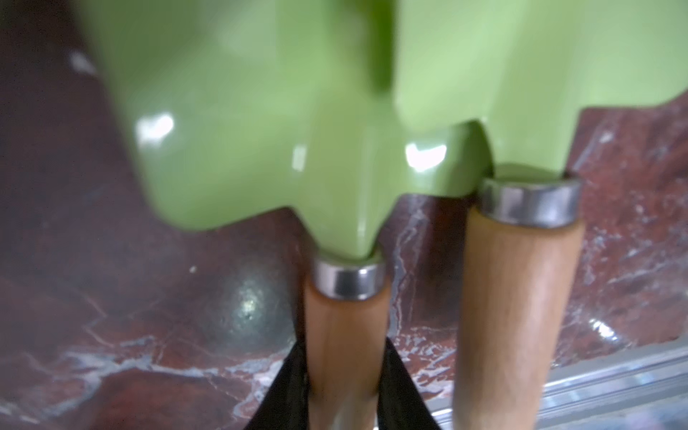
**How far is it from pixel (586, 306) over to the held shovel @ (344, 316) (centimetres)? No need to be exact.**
~11 cm

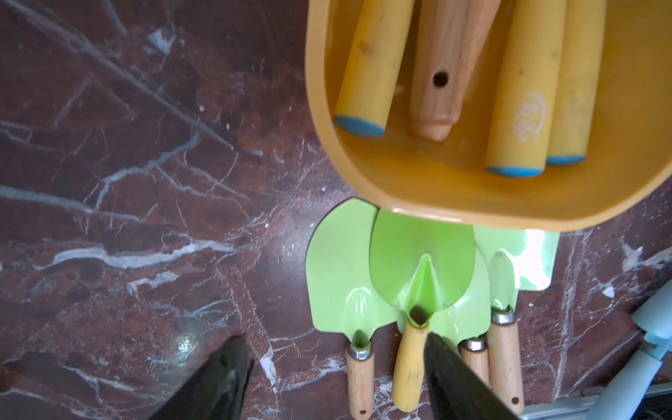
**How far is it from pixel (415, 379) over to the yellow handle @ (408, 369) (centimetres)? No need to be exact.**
~1 cm

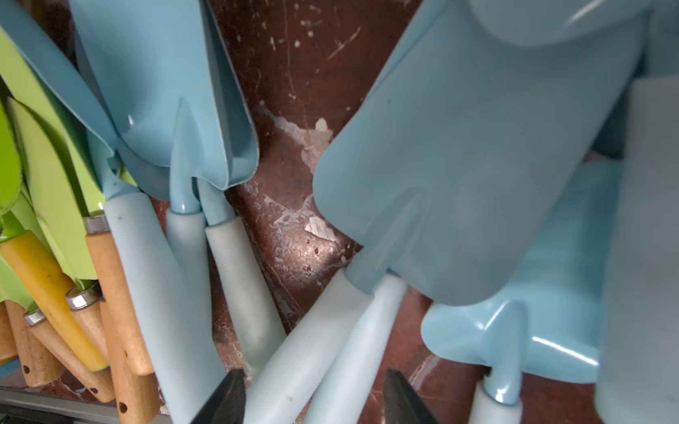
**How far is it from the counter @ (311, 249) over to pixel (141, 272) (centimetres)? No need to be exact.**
~7 cm

